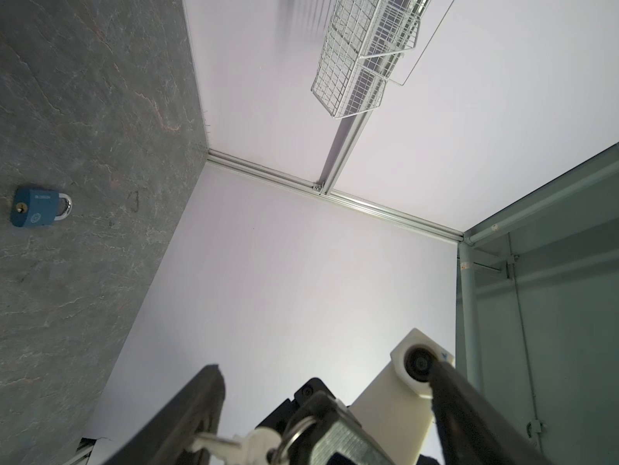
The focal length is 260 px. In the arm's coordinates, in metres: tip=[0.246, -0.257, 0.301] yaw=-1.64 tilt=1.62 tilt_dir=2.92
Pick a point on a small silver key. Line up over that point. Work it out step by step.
Small silver key: at (254, 440)
Where the gripper would land: left of the picture
Error right in the picture ≈ -0.018 m (as if seen from straight overhead; perspective puts the point's pixel right of the landing spot)
Error up in the picture ≈ 0.013 m
Picture right, in the arm's axes = (cos(yaw), sin(yaw)) = (cos(-1.64), sin(-1.64)) = (-0.069, -0.998)
Picture up, in the arm's axes = (-sin(yaw), cos(yaw)) = (0.998, -0.069)
Move = error right × picture right + error up × picture up = -0.018 × (-0.069, -0.998) + 0.013 × (0.998, -0.069) = (0.014, 0.017) m
New position = tip + move = (0.246, -0.257) + (0.014, 0.017) = (0.260, -0.240) m
Distance to move = √(0.014² + 0.017²) = 0.022 m
Lined up to begin with (within 0.02 m)? 0.022 ≥ 0.02, so no
